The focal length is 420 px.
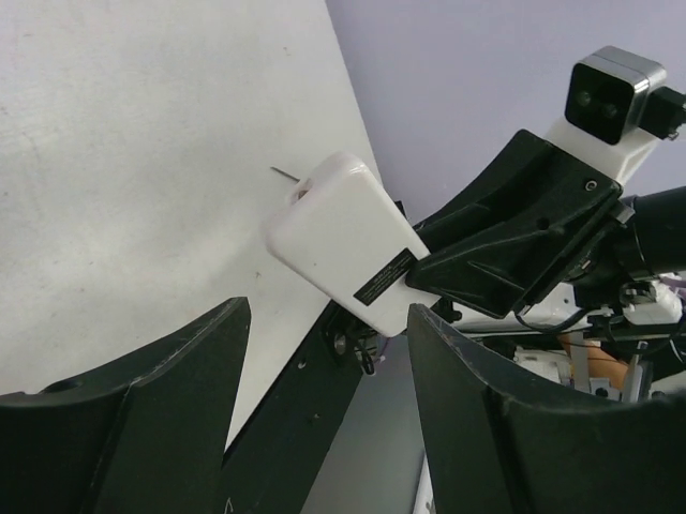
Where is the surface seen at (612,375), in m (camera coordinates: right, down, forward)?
(0.527, 0.220, 0.807)

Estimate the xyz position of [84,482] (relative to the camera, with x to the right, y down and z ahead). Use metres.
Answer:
(-0.038, 0.033, 0.062)

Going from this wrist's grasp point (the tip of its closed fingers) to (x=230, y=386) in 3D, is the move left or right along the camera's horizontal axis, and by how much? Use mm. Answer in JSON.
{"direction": "left", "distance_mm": 28}

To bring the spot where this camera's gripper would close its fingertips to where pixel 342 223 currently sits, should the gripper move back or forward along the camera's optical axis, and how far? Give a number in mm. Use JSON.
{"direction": "forward", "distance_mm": 31}

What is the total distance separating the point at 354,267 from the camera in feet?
0.66

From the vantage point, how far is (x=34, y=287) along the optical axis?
263 mm

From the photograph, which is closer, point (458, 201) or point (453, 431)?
point (453, 431)

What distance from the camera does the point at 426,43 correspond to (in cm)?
68.9

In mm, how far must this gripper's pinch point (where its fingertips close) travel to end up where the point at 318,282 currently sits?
48

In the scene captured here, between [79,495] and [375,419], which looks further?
[375,419]

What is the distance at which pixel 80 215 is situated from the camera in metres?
0.29

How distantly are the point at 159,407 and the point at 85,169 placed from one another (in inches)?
11.11

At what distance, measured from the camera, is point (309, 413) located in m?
0.50

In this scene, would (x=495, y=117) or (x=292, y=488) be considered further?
(x=495, y=117)

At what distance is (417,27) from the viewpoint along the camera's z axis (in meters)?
0.68

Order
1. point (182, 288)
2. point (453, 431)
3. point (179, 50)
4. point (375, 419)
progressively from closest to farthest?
point (453, 431)
point (182, 288)
point (179, 50)
point (375, 419)

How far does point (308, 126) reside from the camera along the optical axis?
585mm

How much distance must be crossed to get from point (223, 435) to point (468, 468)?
0.07 meters

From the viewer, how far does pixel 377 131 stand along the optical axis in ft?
2.61

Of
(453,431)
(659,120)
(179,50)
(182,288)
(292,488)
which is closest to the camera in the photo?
(453,431)

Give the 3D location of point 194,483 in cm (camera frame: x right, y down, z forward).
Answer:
(-3.5, 5.3, 9.9)

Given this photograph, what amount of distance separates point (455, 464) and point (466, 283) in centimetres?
16.7

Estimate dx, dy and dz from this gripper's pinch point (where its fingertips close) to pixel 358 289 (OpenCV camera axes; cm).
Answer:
(1.4, -0.3, 6.5)

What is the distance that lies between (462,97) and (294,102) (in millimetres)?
318

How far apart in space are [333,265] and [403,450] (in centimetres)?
65.5

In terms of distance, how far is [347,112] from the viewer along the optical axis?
2.317 ft

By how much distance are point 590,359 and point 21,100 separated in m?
0.95
